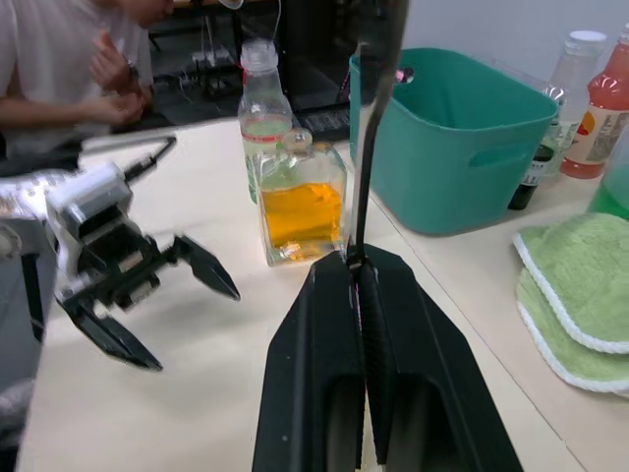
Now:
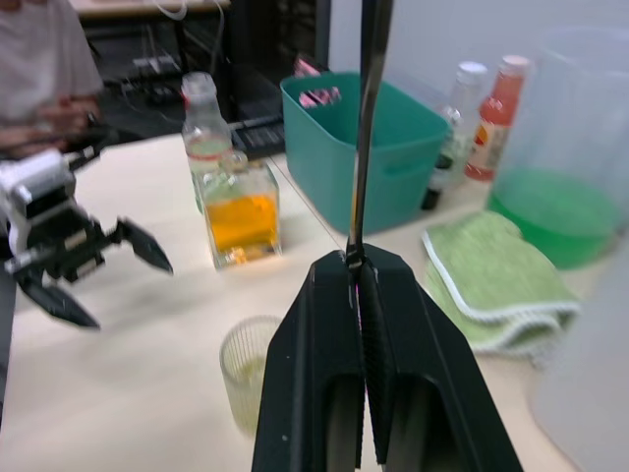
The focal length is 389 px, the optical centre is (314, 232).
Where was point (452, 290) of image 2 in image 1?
[559, 309]
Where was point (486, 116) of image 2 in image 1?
[595, 98]
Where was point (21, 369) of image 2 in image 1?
[52, 366]
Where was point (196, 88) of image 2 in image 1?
[255, 57]
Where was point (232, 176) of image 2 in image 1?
[292, 158]
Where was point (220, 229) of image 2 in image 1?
[276, 220]
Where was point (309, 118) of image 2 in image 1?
hidden
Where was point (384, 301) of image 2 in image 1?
on the gripper
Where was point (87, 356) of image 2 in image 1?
hidden
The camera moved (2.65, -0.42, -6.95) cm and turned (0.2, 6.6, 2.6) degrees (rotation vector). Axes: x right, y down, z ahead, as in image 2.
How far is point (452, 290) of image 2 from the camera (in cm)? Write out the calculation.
In image 1: (559, 309)
Lens distortion: small
Without the rotation = (559, 309) rotated by (-0.2, -6.6, -2.6) degrees = (504, 296)
Parallax in x = 504 - 452 = 52 px
Pixels from centre = 504 - 314 = 190 px
Depth = (focal length * move right - pixels from centre * move ahead) / parallax = (389 * 2.65 - 190 * (-6.95)) / 52 = (1030.85 - (-1320.5)) / 52 = 2351.35 / 52 = 45.2 cm
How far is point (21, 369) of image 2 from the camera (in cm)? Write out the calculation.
In image 1: (52, 366)
Lens distortion: small
Without the rotation = (52, 366) rotated by (-0.2, -6.6, -2.6) degrees = (-12, 394)
Parallax in x = -12 - 21 = -33 px
Pixels from centre = -12 - 314 = -326 px
Depth = (focal length * move right - pixels from centre * move ahead) / parallax = (389 * 2.65 - (-326) * (-6.95)) / (-33) = (1030.85 - 2265.7) / (-33) = -1234.85 / (-33) = 37.4 cm
